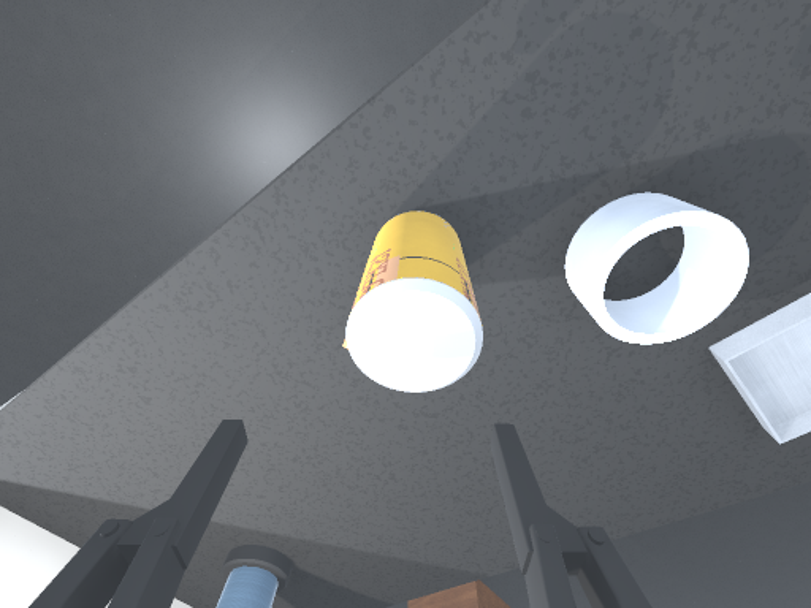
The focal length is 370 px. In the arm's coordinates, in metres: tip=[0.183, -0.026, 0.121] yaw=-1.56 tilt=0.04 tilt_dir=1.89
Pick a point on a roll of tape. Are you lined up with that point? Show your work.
Roll of tape: at (681, 292)
Going straight down, the gripper lands at: (378, 371)
Gap right in the image ≈ 0.209 m
Gap up in the image ≈ 0.000 m
Image right, in the arm's axes = (cos(yaw), sin(yaw)) = (cos(-1.56), sin(-1.56)) = (0.011, -1.000)
Image up, in the arm's axes = (-sin(yaw), cos(yaw)) = (1.000, 0.011)
Move = gap right × image right + gap up × image up = 0.209 × (0.011, -1.000) + 0.000 × (1.000, 0.011) = (0.002, -0.209) m
New position = tip + move = (0.183, -0.026) + (0.002, -0.209) = (0.185, -0.235) m
Distance to move = √(0.002² + (-0.209)²) = 0.209 m
Lined up (within 0.02 m)? 0.209 ≥ 0.02, so no
